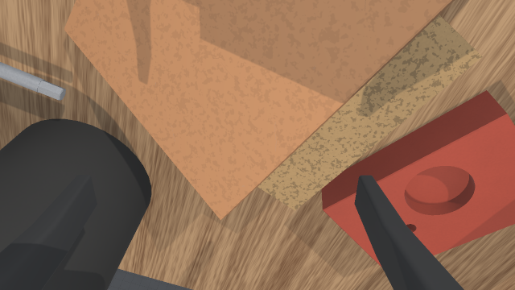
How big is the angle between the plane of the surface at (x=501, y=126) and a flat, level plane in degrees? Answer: 0
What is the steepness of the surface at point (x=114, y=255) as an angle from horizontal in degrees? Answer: 90
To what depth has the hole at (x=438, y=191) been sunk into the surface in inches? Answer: 0.3
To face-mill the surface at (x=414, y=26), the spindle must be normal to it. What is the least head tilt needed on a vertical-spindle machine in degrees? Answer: 27
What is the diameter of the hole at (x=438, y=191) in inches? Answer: 1.2
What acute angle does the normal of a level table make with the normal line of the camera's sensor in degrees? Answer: 35
